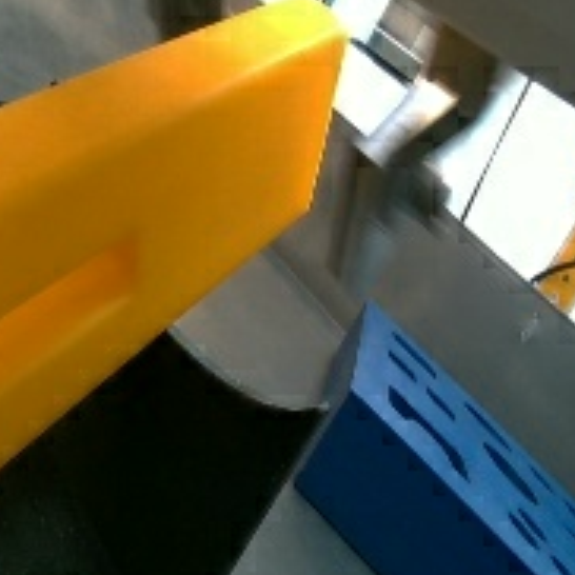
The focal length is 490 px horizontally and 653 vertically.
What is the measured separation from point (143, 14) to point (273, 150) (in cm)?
39.9

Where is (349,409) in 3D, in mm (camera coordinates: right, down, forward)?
(29, 44, 245)

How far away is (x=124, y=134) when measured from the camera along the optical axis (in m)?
0.090

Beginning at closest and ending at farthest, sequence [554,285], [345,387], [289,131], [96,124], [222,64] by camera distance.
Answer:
[96,124] < [222,64] < [289,131] < [345,387] < [554,285]

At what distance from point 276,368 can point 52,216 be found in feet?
0.887

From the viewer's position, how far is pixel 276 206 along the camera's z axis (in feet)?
0.498

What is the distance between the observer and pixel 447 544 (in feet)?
0.793

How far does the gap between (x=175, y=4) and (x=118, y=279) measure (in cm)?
6.9

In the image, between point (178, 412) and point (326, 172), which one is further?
point (326, 172)

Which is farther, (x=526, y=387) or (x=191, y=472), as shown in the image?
(x=526, y=387)

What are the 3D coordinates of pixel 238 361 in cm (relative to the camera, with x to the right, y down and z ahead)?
(-3.1, 3.5, 31.1)

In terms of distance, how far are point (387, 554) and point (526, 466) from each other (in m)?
0.212

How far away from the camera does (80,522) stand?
0.139m

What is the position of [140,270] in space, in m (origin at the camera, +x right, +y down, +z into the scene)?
(-0.034, -0.003, 0.111)

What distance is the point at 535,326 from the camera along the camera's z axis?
50.3 cm

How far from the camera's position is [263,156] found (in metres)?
0.132

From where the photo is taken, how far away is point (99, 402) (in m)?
0.141

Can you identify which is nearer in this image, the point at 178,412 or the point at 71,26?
the point at 178,412

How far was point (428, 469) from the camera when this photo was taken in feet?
0.787

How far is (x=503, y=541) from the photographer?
237 millimetres

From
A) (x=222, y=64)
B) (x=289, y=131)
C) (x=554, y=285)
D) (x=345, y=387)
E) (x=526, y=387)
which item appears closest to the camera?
(x=222, y=64)

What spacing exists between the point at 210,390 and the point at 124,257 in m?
0.035

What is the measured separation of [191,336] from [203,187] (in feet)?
0.598
